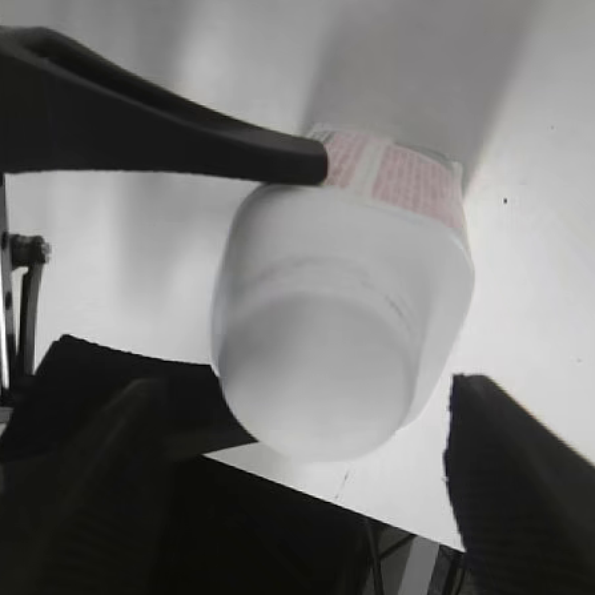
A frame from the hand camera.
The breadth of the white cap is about four centimetres.
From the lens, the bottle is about twelve centimetres away.
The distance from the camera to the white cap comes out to twelve centimetres.
